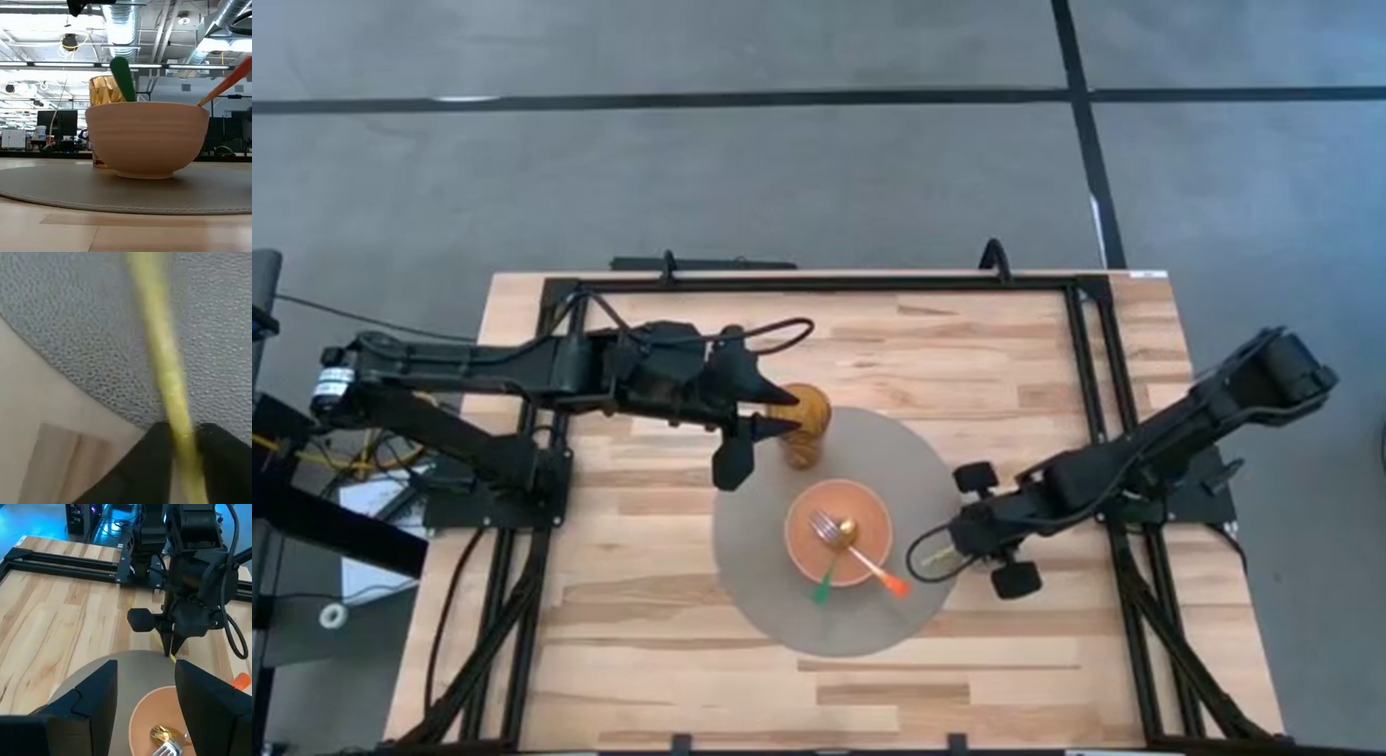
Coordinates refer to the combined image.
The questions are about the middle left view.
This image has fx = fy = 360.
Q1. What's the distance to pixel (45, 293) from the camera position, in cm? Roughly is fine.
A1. 11

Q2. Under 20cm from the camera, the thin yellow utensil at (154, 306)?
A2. Yep.

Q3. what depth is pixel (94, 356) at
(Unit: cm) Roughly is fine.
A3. 11

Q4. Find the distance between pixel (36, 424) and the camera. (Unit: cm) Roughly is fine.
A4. 11

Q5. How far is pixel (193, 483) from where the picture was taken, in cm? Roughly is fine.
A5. 10

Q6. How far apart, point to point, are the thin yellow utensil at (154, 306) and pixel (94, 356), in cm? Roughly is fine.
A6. 2

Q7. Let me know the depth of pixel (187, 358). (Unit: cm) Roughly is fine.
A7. 10

